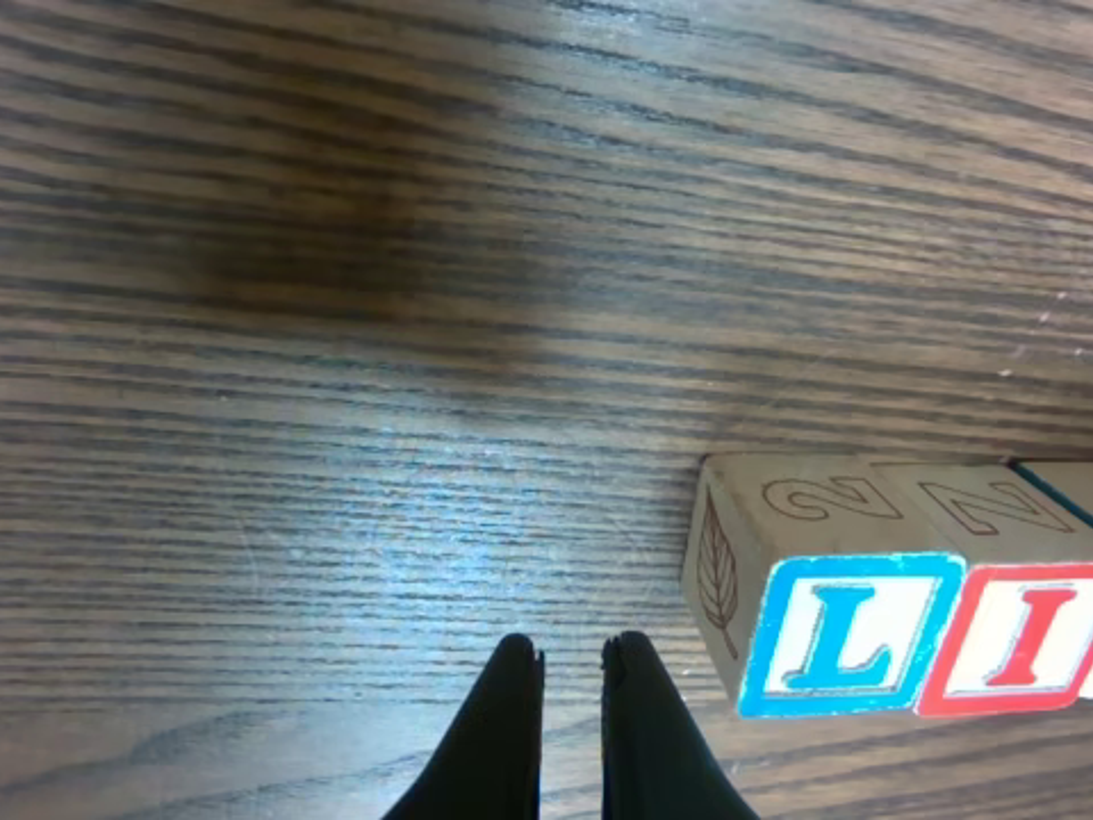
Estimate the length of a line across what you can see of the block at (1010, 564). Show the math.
Actual span ≈ 4.1 cm
Edge pixels: (1003, 467), (1022, 710)
Span in the image = sqrt((1022 - 1003)^2 + (710 - 467)^2) = 244 px
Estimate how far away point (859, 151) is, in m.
0.107
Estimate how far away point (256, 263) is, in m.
0.102
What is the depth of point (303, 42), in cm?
9.2
